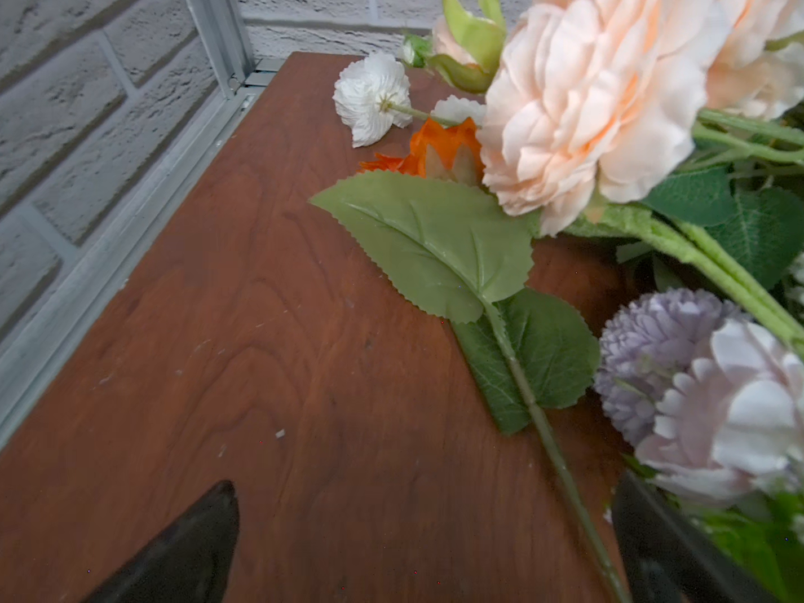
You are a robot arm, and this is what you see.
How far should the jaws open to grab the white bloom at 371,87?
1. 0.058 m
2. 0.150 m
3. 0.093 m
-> 1
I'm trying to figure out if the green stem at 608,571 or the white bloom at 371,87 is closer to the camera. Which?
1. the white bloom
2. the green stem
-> 2
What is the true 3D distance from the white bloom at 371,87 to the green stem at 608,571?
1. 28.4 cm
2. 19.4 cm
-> 1
